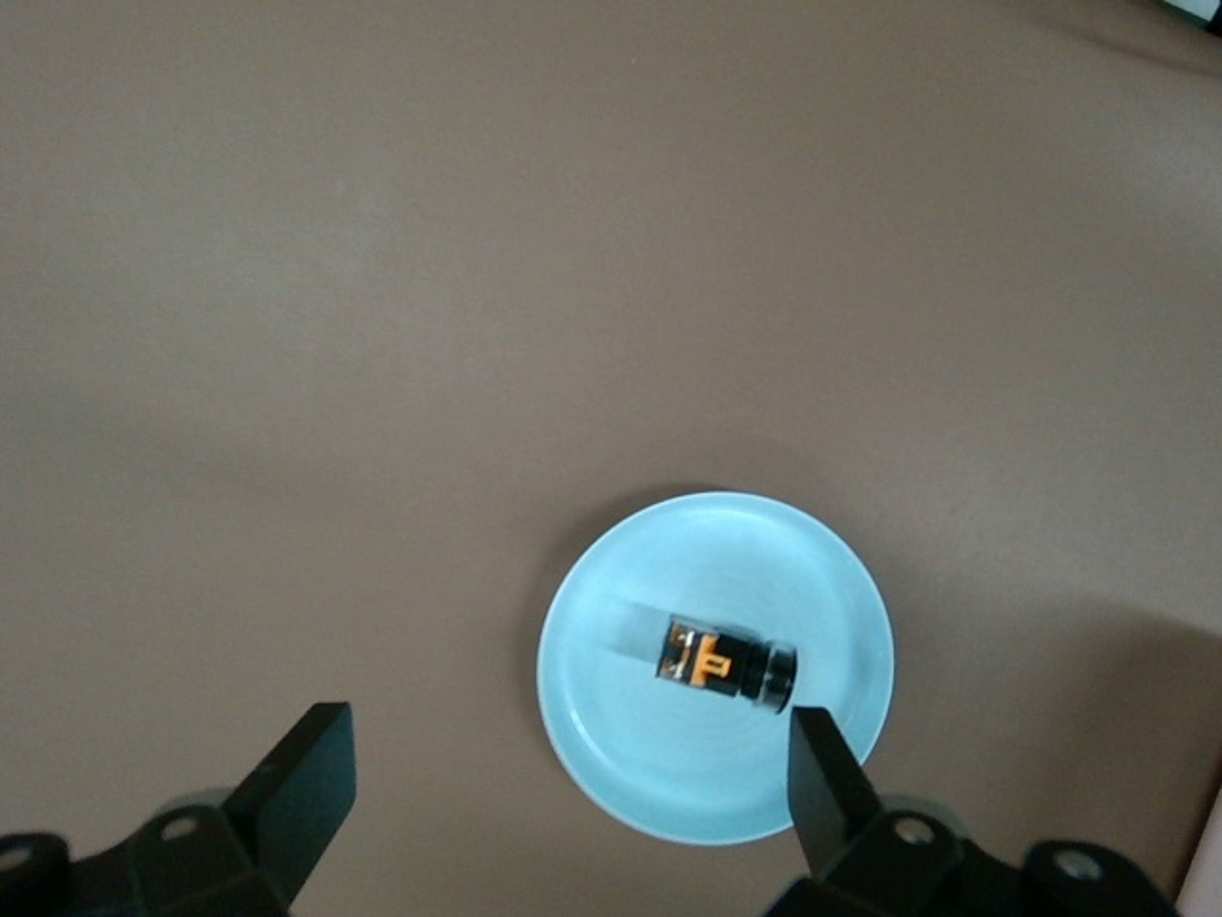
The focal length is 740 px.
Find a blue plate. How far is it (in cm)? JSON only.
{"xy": [684, 763], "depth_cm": 40.2}
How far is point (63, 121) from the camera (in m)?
0.370
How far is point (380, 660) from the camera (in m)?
0.393
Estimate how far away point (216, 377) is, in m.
0.380
